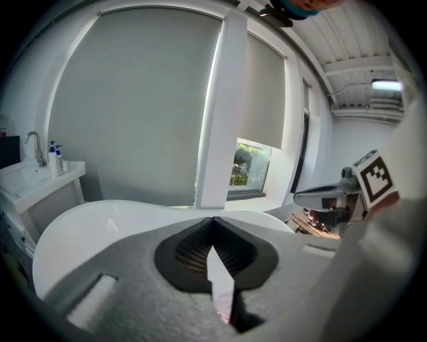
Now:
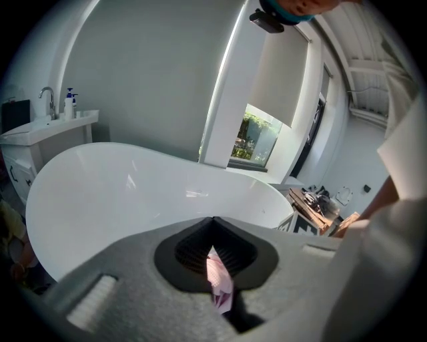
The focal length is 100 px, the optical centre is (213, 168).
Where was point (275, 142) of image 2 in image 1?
[269, 165]
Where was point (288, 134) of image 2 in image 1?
[280, 156]
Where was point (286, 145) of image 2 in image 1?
[280, 167]
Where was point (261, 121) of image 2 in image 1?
[252, 148]
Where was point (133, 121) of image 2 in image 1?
[122, 171]
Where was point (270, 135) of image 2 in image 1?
[262, 159]
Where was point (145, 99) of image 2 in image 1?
[131, 147]
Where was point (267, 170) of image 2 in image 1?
[265, 194]
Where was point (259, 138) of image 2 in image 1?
[252, 163]
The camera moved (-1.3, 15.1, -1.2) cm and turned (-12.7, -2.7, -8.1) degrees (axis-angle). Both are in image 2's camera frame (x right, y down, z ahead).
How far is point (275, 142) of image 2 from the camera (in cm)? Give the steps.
In image 1: (269, 165)
Lens distortion: too large to triangulate
Depth by eye ≈ 125.1 cm
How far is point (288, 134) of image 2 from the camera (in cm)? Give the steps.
In image 1: (280, 156)
Lens distortion: too large to triangulate
Depth by eye ≈ 105.8 cm
